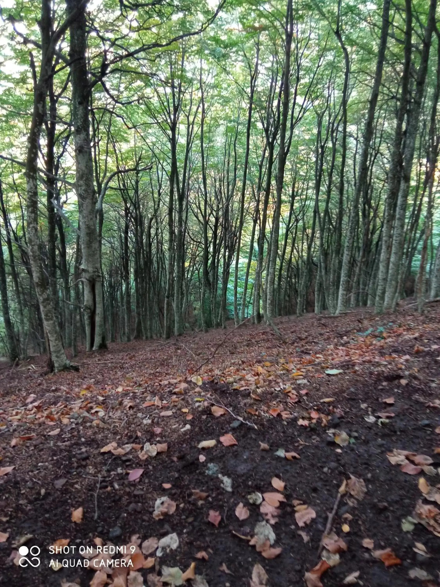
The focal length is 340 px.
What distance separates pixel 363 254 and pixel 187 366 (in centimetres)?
842

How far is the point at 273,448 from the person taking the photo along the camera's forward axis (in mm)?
2809

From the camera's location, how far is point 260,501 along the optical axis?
7.71ft

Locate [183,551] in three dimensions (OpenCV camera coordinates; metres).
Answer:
(-0.22, 1.57, 2.06)

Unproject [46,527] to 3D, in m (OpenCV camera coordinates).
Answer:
(-1.11, 1.50, 2.16)

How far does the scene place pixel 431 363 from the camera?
3.77 metres

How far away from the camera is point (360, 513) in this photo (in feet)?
7.22

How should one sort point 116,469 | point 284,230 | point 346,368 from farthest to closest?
1. point 284,230
2. point 346,368
3. point 116,469

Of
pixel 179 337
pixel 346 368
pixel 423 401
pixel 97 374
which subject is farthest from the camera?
pixel 179 337

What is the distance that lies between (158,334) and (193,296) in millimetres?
9825

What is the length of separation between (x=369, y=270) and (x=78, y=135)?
1315cm

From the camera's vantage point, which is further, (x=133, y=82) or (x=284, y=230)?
(x=284, y=230)

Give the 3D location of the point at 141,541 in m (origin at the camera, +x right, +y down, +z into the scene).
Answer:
(-0.49, 1.55, 2.12)

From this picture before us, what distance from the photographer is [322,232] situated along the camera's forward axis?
10.7 meters

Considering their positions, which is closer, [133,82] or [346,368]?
[346,368]

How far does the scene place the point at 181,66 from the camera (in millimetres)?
9125

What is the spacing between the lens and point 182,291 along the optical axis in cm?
1387

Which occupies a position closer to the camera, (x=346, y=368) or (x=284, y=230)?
(x=346, y=368)

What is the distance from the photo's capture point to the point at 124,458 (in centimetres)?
275

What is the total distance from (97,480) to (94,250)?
5833 millimetres

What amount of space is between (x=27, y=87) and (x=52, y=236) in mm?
3489

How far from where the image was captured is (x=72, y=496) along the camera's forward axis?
94.3 inches

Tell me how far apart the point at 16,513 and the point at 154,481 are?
90 cm
